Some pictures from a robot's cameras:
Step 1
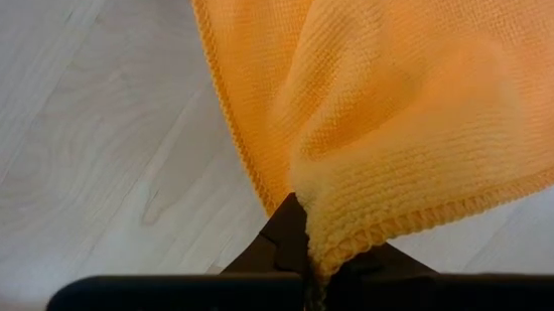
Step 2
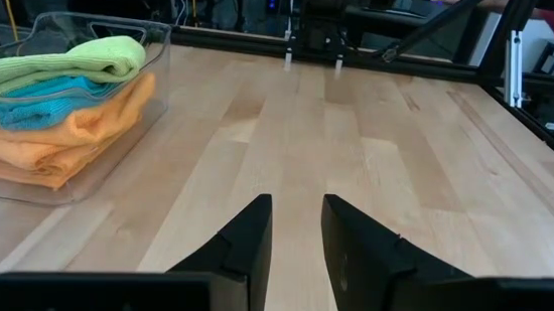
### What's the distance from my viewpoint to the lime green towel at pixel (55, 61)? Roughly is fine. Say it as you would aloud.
Twenty-seven centimetres.

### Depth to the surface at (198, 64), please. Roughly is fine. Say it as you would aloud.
Fifty-nine centimetres.

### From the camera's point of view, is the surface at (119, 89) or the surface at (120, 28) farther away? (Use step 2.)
The surface at (120, 28).

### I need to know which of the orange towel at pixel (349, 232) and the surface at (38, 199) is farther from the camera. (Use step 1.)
The surface at (38, 199).

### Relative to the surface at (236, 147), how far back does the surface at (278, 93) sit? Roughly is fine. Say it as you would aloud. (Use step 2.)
Fourteen centimetres.

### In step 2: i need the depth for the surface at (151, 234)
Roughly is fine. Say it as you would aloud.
Twenty-six centimetres.

